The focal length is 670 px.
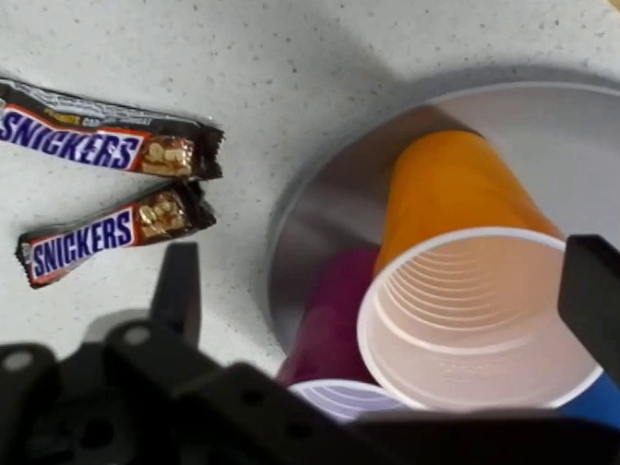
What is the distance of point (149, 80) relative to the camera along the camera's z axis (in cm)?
34.4

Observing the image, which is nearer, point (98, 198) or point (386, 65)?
point (386, 65)

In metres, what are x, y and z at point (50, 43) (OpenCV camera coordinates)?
(-0.136, -0.099, 0.337)

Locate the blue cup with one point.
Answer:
(608, 403)

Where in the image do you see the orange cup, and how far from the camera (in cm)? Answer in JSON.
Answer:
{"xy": [450, 179], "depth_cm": 27.8}

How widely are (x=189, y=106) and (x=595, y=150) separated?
0.20 meters

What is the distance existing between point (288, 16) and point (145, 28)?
7.3cm

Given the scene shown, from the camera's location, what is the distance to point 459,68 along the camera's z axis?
325 mm

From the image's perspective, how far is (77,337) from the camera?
0.46 meters

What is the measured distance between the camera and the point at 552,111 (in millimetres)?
325

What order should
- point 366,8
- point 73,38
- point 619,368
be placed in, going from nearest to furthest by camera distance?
point 619,368 → point 366,8 → point 73,38

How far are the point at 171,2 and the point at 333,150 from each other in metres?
0.11

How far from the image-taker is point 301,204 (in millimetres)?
364

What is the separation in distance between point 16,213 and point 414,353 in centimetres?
26.6

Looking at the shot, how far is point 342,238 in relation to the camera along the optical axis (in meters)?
0.38

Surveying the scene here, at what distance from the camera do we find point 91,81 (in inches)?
13.69

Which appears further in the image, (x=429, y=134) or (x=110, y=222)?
(x=110, y=222)

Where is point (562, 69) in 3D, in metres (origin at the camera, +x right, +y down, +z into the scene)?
(0.117, -0.076, 0.321)

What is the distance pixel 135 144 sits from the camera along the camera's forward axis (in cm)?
33.8
